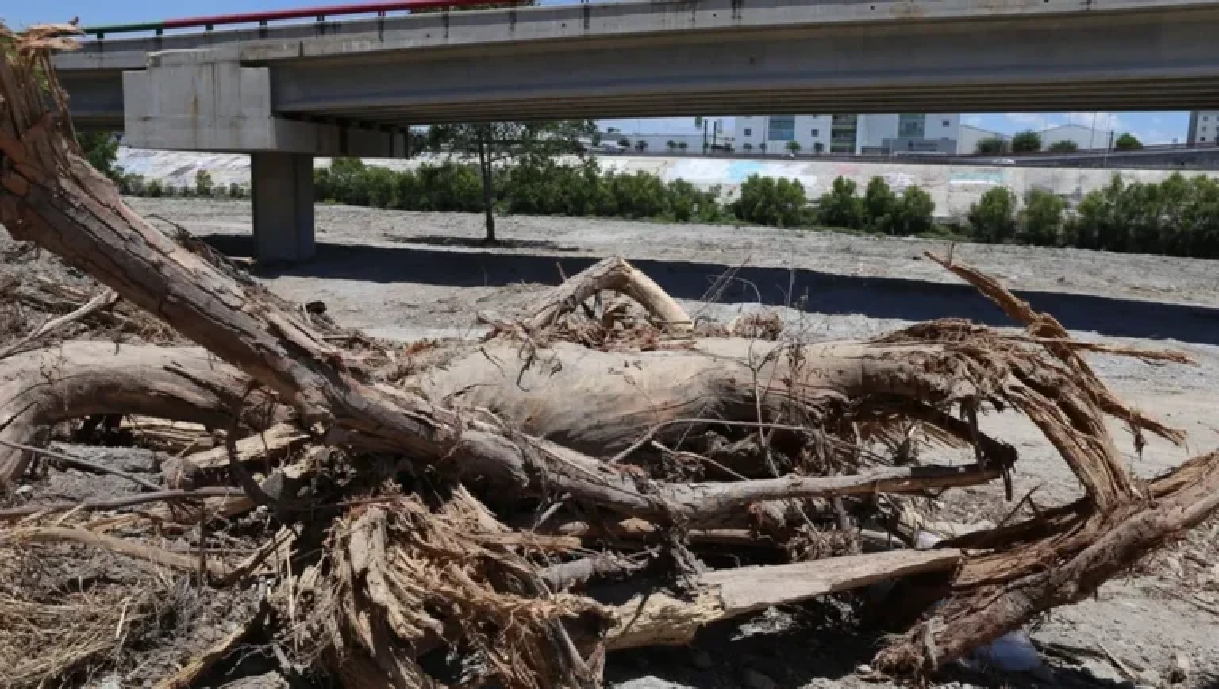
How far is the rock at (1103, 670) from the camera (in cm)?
451.6
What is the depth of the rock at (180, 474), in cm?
431.2
